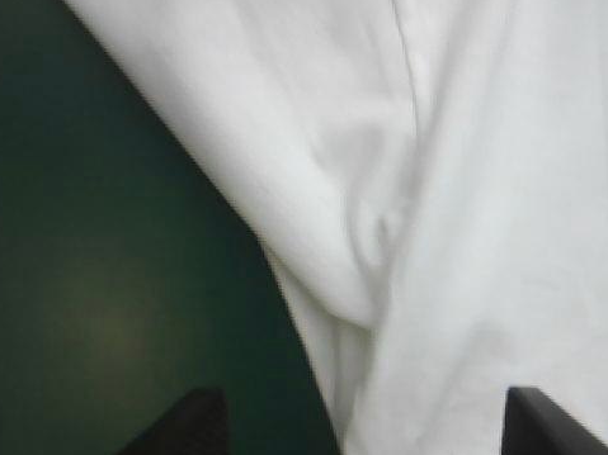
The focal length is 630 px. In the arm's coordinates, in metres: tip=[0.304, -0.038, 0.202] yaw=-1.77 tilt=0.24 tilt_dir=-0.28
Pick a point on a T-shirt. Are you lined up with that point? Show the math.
T-shirt: at (535, 184)
Where the gripper would land: (360, 309)
Offset right in the image ≈ 0.068 m
Offset up in the image ≈ 0.046 m
Image right, in the arm's axes = (cos(yaw), sin(yaw)) = (cos(-1.77), sin(-1.77)) = (-0.198, -0.980)
Image up, in the arm's axes = (-sin(yaw), cos(yaw)) = (0.980, -0.198)
Move = offset right · image right + offset up · image up = 0.068 · (-0.198, -0.980) + 0.046 · (0.980, -0.198) = (0.032, -0.076) m
Target = tip + move = (0.304, -0.038) + (0.032, -0.076) = (0.336, -0.114) m
Distance to move = √(0.032² + (-0.076)²) = 0.082 m
Lined up (within 0.02 m)? 0.082 ≥ 0.02, so no
